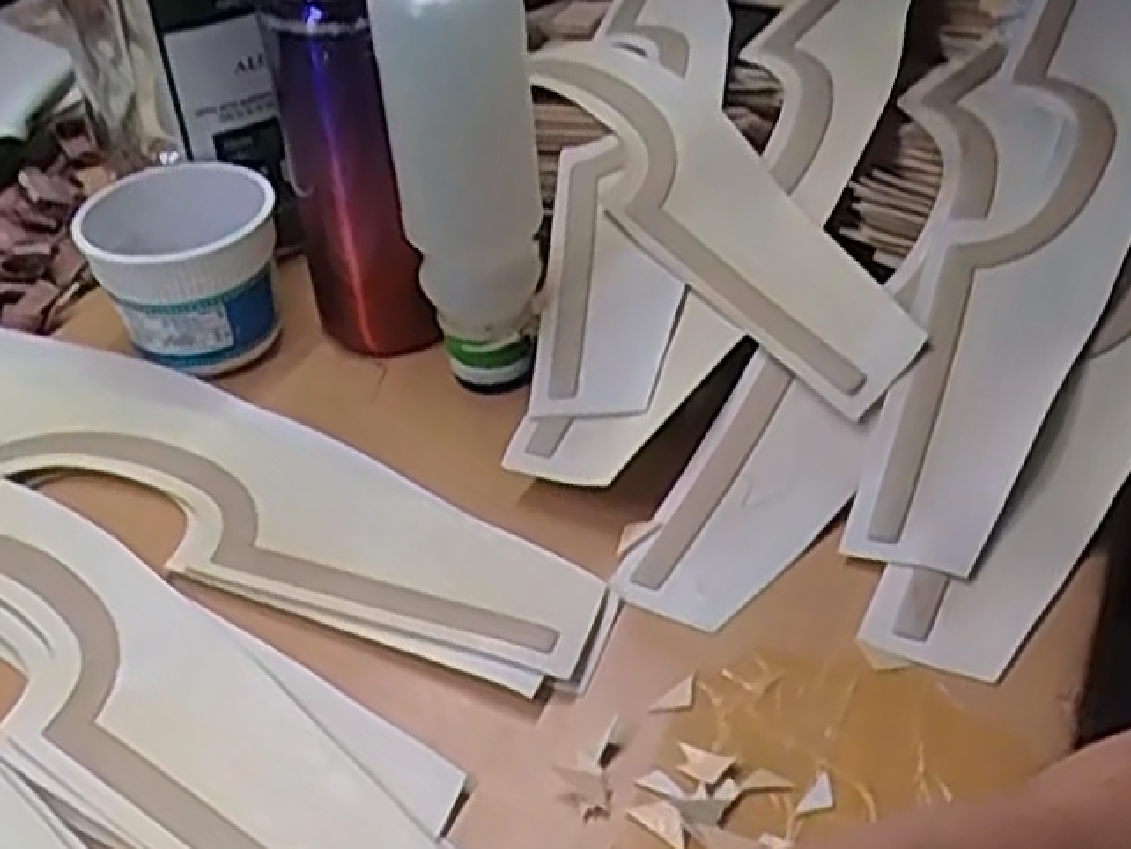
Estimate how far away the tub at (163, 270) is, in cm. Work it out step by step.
Endpoints: (190, 162), (190, 374)
Real span ≈ 10.4 cm
Span in pixels = 374 - 162 = 212 px
Focal length ≈ 1200 px
Depth = focal length * real span / span in pixels = 1200 * 10.4 / 212 = 58.9 cm
